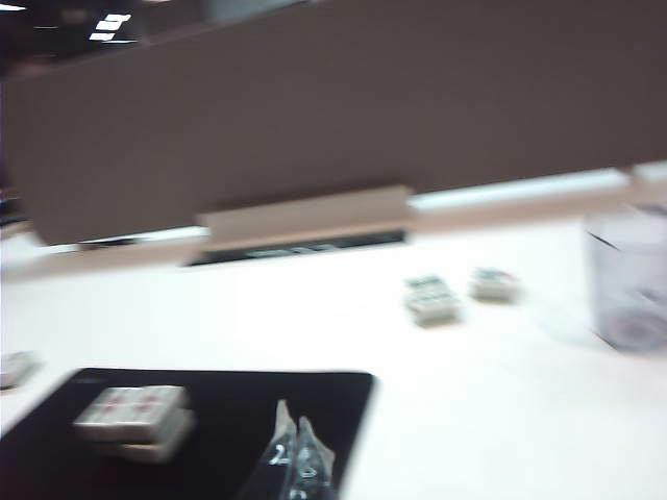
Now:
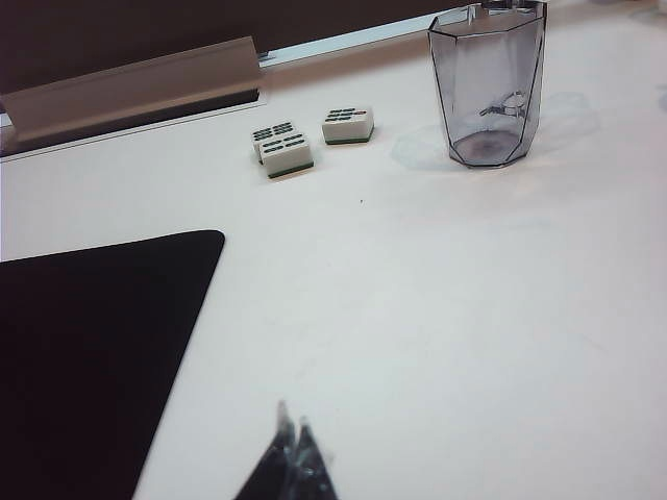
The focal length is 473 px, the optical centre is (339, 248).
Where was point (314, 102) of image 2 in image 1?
[459, 252]
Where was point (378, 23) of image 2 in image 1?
[524, 177]
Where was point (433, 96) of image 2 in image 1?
[577, 262]
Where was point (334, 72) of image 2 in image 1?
[478, 222]
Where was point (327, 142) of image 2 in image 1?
[472, 296]
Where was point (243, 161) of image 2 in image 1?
[395, 303]
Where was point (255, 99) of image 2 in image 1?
[405, 239]
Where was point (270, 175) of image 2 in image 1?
[420, 321]
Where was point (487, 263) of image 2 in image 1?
[634, 458]
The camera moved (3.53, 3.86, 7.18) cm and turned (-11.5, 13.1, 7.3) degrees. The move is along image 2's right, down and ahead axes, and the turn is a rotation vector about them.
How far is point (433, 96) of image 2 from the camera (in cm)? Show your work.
Match in image 1: (577, 262)
Lens distortion: small
Without the rotation = (577, 262) rotated by (11.5, -13.1, -7.3) degrees = (451, 147)
Disparity in y = 147 − 96 = 51 px
Pixels from centre = 147 − 248 = -101 px
Depth = (focal length × move down − pixels from centre × move ahead) / disparity = (473 × 3.86 − (-101) × 7.18) / 51 = (1825.78 − (-725.18)) / 51 = 2550.96 / 51 = 50.0 cm
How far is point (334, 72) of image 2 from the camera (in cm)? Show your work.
Match in image 1: (478, 222)
Lens distortion: small
Without the rotation = (478, 222) rotated by (11.5, -13.1, -7.3) degrees = (358, 116)
Disparity in y = 116 − 72 = 44 px
Pixels from centre = 116 − 248 = -132 px
Depth = (focal length × move down − pixels from centre × move ahead) / disparity = (473 × 3.86 − (-132) × 7.18) / 44 = (1825.78 − (-947.76)) / 44 = 2773.54 / 44 = 63.0 cm
